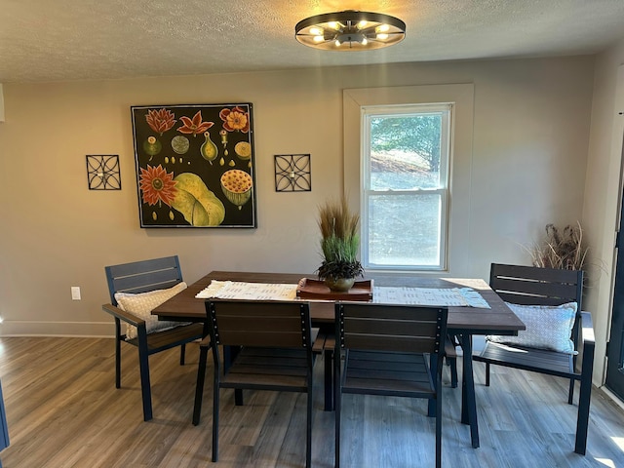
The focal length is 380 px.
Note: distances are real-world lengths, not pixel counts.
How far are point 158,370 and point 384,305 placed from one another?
1984 millimetres

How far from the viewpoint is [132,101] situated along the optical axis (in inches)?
123

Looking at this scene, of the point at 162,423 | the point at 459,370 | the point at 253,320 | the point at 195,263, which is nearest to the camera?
the point at 253,320

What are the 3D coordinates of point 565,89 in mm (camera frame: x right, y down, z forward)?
(1814, -1034, 2721)

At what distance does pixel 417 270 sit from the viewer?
306 cm

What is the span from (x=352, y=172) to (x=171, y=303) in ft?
5.43

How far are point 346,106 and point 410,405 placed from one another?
2141 mm

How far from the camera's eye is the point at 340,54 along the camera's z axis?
2627mm

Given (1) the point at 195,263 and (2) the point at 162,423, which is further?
(1) the point at 195,263

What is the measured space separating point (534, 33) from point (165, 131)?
2.67 meters

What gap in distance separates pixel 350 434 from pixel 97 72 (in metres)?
3.09

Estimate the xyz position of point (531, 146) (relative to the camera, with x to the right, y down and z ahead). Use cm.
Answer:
(162, -64, 280)

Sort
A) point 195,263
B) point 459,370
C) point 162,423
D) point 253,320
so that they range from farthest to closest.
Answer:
1. point 195,263
2. point 459,370
3. point 162,423
4. point 253,320

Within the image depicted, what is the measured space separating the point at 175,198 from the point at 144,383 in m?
1.52

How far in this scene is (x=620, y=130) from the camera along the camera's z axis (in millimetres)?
2338

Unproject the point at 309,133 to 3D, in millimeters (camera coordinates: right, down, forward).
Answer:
(-19, -799, 3016)

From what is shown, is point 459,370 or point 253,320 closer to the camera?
point 253,320

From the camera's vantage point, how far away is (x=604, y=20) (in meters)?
2.08

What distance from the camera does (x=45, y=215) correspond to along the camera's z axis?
131 inches

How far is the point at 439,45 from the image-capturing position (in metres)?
2.45

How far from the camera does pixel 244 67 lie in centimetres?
287

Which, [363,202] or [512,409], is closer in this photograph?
[512,409]

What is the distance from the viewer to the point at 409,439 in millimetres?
2029
